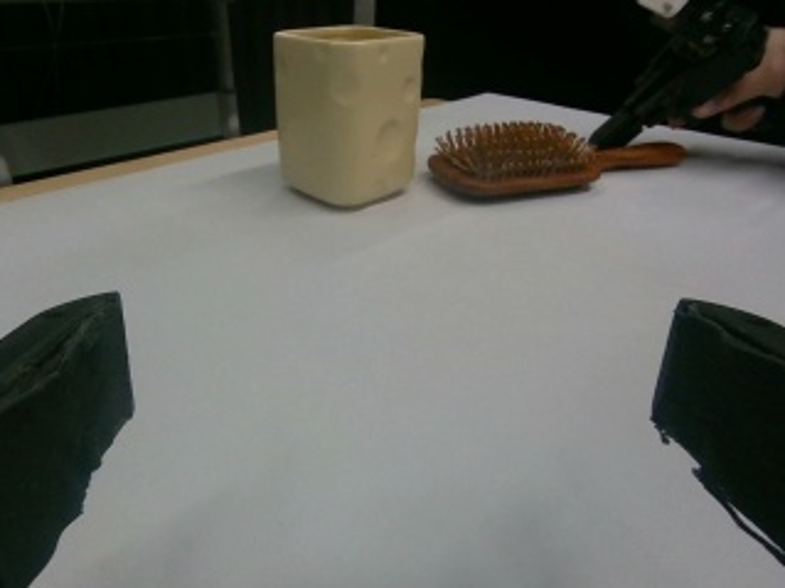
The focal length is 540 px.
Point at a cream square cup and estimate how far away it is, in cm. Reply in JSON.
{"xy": [348, 67], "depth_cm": 32.7}
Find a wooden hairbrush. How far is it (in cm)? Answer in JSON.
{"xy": [495, 161], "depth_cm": 39.5}
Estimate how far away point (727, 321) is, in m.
0.078
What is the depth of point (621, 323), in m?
0.266
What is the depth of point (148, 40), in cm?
173.7
